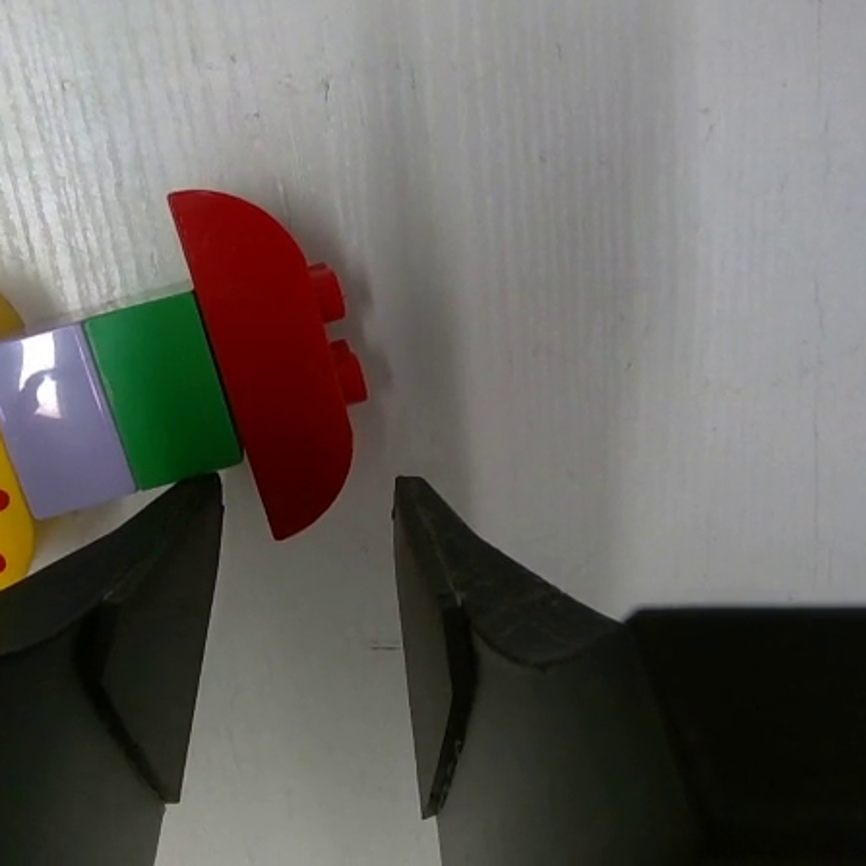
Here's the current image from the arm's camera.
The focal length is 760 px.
Would cropping away the right half of the photo leave the green brick located at (150, 347) in it? yes
Tapping the green brick located at (150, 347) on its right edge sends it which way, toward the centre or away from the centre of the image? away from the centre
